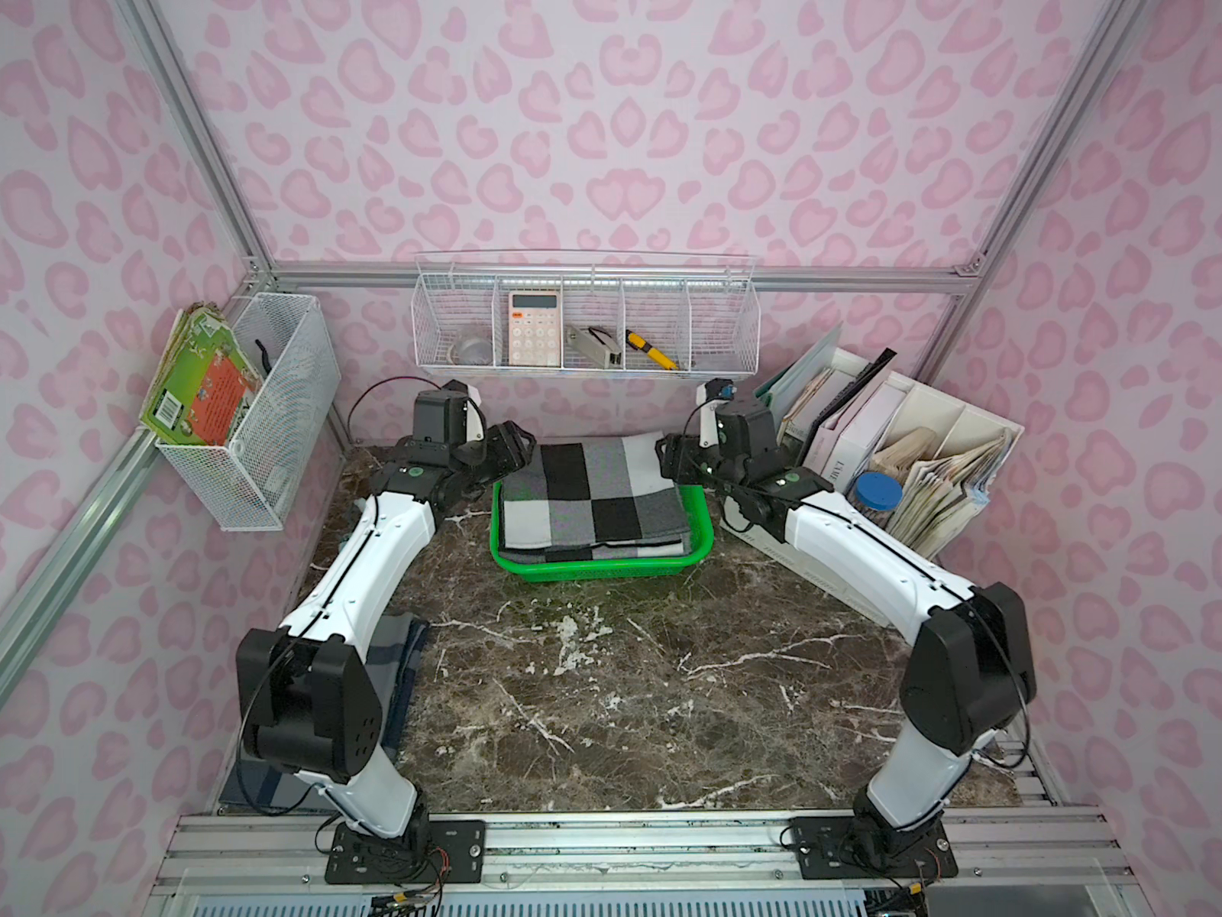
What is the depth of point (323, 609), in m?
0.479
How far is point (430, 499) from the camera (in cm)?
59.9
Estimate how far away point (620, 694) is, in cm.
88.8
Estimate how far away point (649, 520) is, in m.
0.969
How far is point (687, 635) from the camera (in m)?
0.948
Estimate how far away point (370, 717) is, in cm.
48.9
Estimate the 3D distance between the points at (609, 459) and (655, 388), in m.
0.232
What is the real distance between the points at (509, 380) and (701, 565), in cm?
53.1
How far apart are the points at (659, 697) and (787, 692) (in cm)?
20.0
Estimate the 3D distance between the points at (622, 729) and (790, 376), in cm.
59.2
